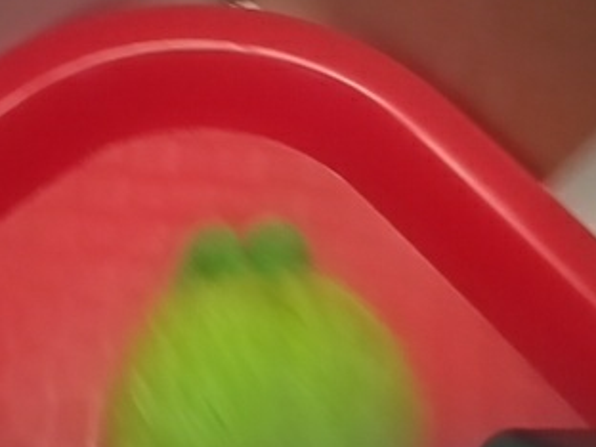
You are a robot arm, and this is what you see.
Measure pixel <83, 20> to pixel <71, 321>, straight line.
A) 5.7cm
B) 9.7cm
C) 28.4cm
D) 16.6cm
A
How far is pixel <50, 342> from where the picture was taken?
A) 1.6cm
B) 5.6cm
C) 10.6cm
D) 3.0cm
C
Roughly how far is pixel <201, 170> from pixel <10, 224> in the actual scene?
A) 14.5cm
B) 7.5cm
C) 28.2cm
D) 3.9cm
D
Say the depth of pixel <201, 170>.
A) 21.9cm
B) 12.6cm
B
Can you measure pixel <56, 314> to pixel <243, 134>?
A) 3.0cm
B) 5.2cm
C) 1.7cm
D) 9.2cm
B
